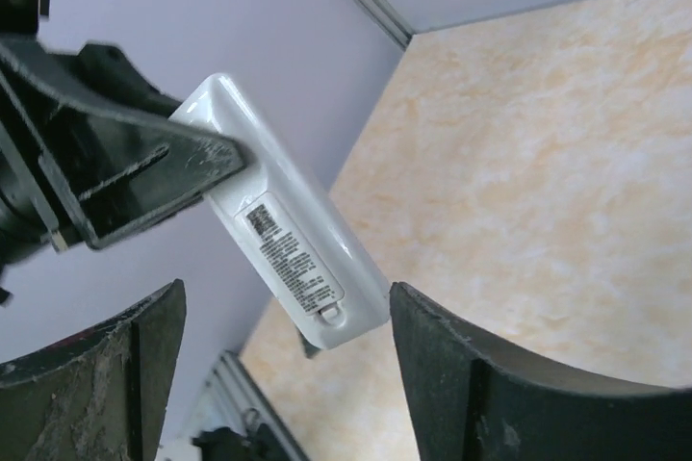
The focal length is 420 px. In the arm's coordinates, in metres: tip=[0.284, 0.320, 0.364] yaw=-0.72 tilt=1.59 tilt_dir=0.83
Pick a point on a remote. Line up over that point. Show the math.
Remote: at (290, 240)
Going straight down, the gripper lands at: (611, 457)
Error right in the image ≈ -0.007 m
Error up in the image ≈ 0.032 m
Image right, in the arm's axes = (cos(yaw), sin(yaw)) = (cos(-0.72), sin(-0.72)) = (0.752, -0.659)
Image up, in the arm's axes = (-sin(yaw), cos(yaw)) = (0.659, 0.752)
Move = error right × image right + error up × image up = -0.007 × (0.752, -0.659) + 0.032 × (0.659, 0.752) = (0.016, 0.029) m
Goal = tip + move = (0.284, 0.320) + (0.016, 0.029) = (0.300, 0.349) m
Distance to move = √(0.016² + 0.029²) = 0.033 m
Lined up already (within 0.02 m)? 0.033 ≥ 0.02, so no
